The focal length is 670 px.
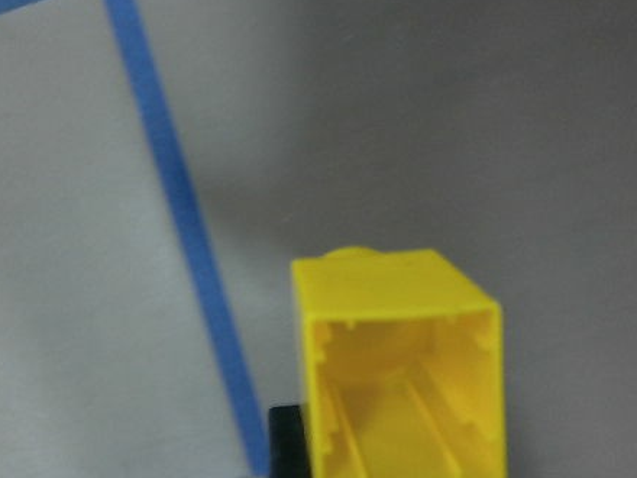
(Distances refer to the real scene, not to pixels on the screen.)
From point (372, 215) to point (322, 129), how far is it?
0.114 ft

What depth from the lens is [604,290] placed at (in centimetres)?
24.8

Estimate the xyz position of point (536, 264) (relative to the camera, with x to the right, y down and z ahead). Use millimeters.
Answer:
(77, 9, 244)

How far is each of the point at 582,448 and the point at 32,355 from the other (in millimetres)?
206

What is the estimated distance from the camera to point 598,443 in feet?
0.856

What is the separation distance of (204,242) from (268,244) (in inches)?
0.89

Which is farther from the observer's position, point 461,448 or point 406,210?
point 406,210

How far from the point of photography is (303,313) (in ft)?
0.495

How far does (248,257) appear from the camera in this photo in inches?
9.37

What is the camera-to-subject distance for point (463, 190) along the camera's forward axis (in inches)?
9.34

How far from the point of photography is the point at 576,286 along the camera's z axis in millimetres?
247

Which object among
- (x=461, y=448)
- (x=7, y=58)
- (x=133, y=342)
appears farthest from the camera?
(x=133, y=342)

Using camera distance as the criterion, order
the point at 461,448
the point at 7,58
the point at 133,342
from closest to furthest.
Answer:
the point at 461,448
the point at 7,58
the point at 133,342

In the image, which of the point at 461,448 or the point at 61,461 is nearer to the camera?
the point at 461,448

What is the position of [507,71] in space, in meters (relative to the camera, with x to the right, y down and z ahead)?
(0.064, -0.057, 0.229)

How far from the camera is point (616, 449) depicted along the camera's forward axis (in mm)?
262

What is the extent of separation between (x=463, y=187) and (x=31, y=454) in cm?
18.7

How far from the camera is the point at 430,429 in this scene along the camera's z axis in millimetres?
153

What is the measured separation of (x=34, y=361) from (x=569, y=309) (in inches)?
7.68

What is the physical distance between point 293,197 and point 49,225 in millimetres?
87

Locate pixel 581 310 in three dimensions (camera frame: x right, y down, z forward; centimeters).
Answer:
(9.4, 2.5, 24.9)

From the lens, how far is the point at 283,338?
0.245 m
